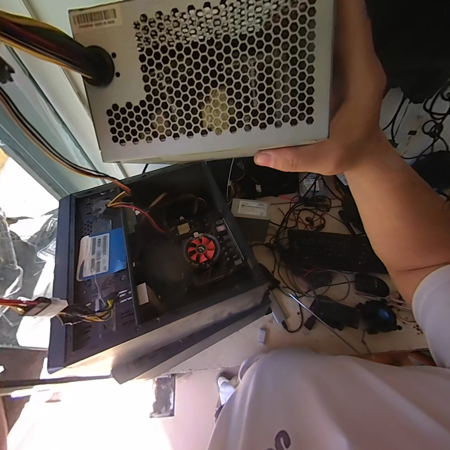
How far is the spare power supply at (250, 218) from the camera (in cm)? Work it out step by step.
Edges: (249, 199), (249, 243)
Actual size ~ 16.9 cm
Apparent size = 243 - 199 = 44 px
Focal length ~ 210 px
Depth = focal length * actual size / apparent size = 210 * 16.9 / 44 = 80.7 cm
